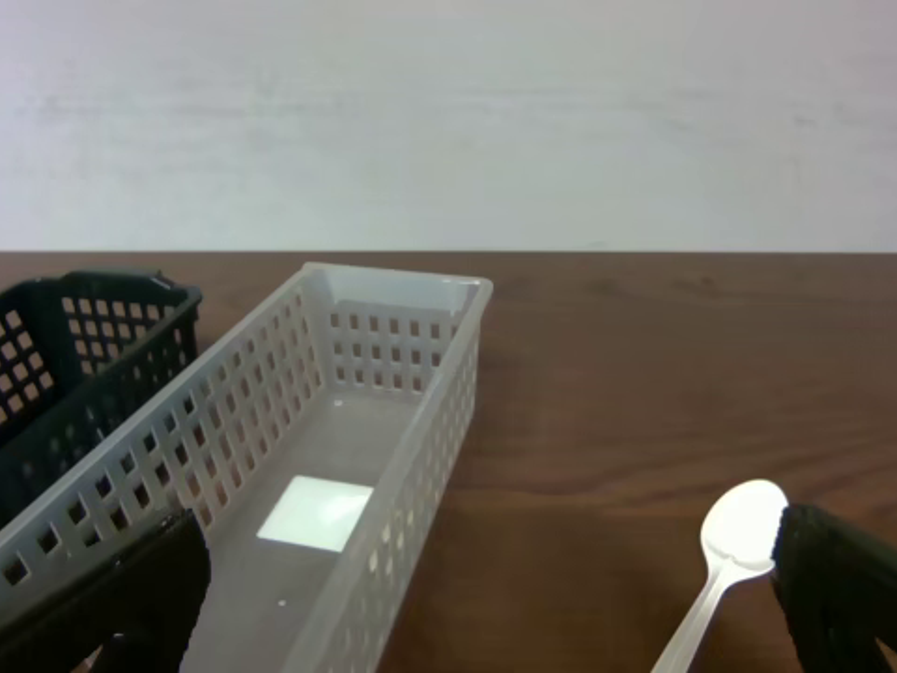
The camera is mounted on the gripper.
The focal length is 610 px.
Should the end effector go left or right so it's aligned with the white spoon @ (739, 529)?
right
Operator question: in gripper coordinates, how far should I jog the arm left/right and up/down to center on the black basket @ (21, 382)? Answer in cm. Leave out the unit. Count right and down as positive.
-27.8, 10.6
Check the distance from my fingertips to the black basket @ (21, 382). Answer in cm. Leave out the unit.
38.5
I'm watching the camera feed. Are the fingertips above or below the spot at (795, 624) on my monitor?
Above
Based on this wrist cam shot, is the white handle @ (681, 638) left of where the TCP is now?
Nope
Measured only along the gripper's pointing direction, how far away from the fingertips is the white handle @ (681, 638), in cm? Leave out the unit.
11.1
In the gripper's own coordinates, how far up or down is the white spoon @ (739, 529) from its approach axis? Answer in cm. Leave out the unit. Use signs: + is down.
14.5
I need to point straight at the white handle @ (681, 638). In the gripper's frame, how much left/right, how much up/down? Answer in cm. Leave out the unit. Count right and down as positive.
8.7, 15.7
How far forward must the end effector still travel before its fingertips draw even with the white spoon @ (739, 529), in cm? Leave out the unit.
16.5
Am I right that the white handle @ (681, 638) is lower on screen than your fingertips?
Yep
